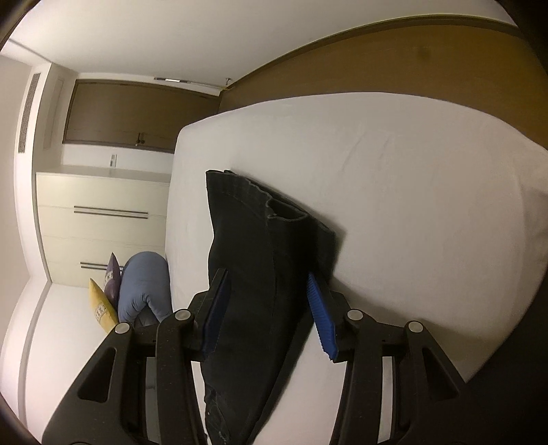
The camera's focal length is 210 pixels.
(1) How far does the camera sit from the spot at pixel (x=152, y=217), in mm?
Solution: about 2778 millimetres
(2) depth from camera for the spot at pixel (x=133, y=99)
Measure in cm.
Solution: about 208.4 centimetres
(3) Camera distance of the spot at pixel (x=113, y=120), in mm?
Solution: about 2043 millimetres
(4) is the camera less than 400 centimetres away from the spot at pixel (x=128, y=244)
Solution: yes
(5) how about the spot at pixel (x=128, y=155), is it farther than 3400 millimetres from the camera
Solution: no
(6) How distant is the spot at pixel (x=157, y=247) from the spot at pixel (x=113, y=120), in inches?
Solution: about 80.4 inches
